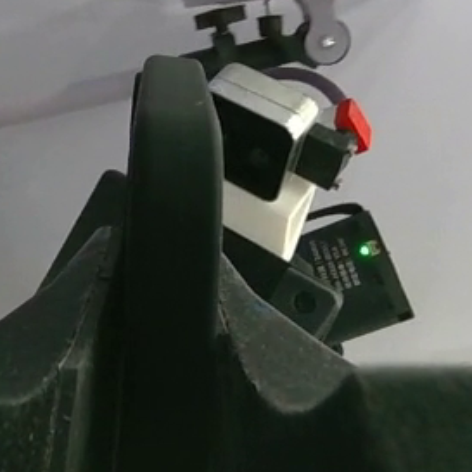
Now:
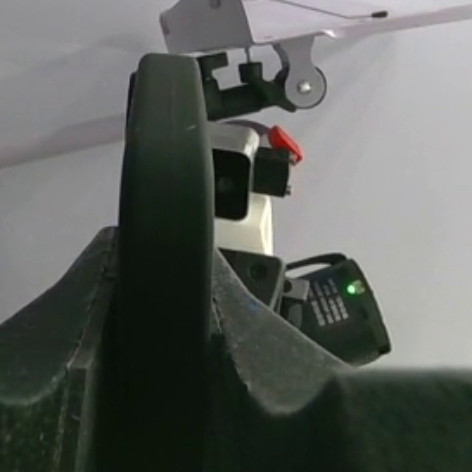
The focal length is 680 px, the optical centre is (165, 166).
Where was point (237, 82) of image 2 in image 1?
[256, 36]
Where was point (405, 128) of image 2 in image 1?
[428, 84]
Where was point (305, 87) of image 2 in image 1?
[327, 42]
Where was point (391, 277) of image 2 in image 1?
[409, 237]
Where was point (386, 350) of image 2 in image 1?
[407, 316]
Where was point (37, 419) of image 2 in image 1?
on the gripper
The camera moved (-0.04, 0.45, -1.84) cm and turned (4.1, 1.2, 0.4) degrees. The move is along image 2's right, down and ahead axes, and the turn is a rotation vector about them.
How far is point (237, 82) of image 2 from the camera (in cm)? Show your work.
Match in image 1: (256, 36)
Lens distortion: small
Without the rotation = (256, 36) rotated by (-4.1, -1.2, -0.4) degrees = (240, 86)
Shift in y = 86 - 82 = 4 px, too small to triangulate
Depth ~ 49.2 cm
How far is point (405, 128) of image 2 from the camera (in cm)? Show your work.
Match in image 1: (428, 84)
Lens distortion: small
Without the rotation = (428, 84) rotated by (-4.1, -1.2, -0.4) degrees = (410, 132)
Shift in x = 410 - 405 = 5 px, too small to triangulate
Depth ~ 75.7 cm
